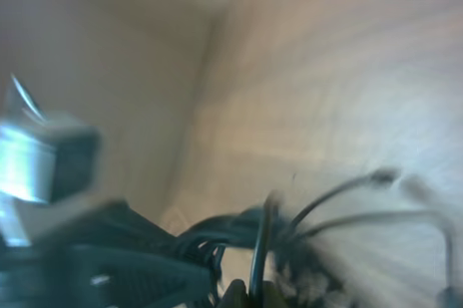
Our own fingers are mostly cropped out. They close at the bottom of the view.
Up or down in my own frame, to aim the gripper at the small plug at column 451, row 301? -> Down.
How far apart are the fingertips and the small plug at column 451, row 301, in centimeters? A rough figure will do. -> Roughly 19 cm.
